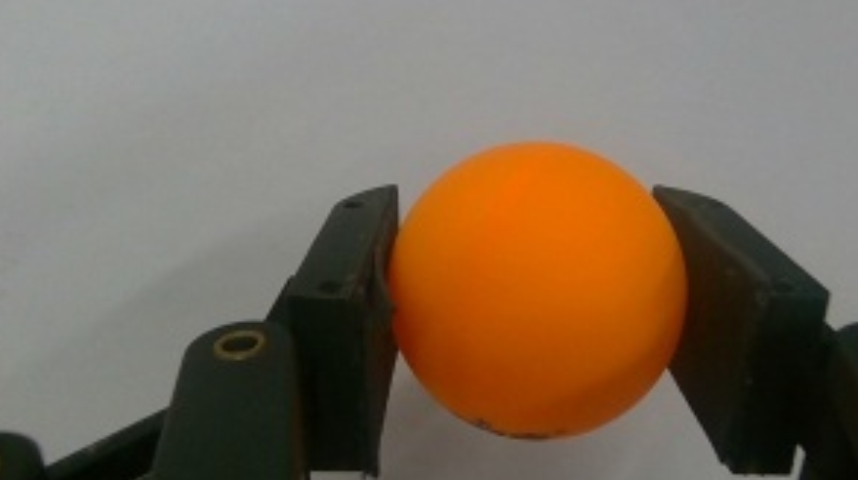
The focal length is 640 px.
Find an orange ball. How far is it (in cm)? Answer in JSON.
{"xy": [540, 282], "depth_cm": 8.2}
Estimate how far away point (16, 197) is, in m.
0.14
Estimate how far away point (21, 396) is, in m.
0.12
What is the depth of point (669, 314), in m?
0.09
